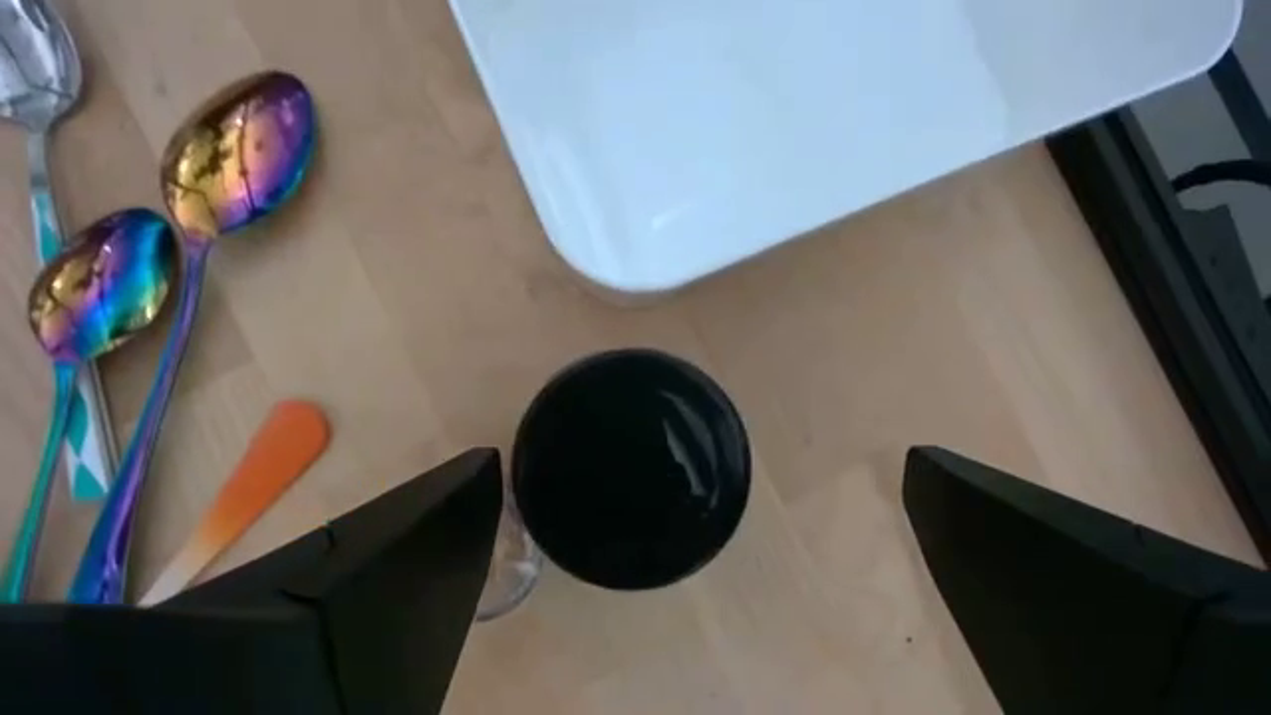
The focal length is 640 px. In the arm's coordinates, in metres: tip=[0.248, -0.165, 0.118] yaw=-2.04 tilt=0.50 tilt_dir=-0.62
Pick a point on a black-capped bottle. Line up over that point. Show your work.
Black-capped bottle: at (634, 471)
Where the gripper would land: (696, 468)
Offset right in the image ≈ -0.011 m
Offset up in the image ≈ -0.001 m
Image right, in the arm's axes = (cos(yaw), sin(yaw)) = (cos(-2.04), sin(-2.04)) = (-0.452, -0.892)
Image up, in the arm's axes = (-sin(yaw), cos(yaw)) = (0.892, -0.452)
Move = offset right × image right + offset up × image up = -0.011 × (-0.452, -0.892) + (-0.001) × (0.892, -0.452) = (0.004, 0.010) m
Goal = tip + move = (0.248, -0.165) + (0.004, 0.010) = (0.252, -0.155) m
Distance to move = √(0.004² + 0.010²) = 0.011 m
Lined up before the move (within 0.02 m)? 0.011 < 0.02, so yes
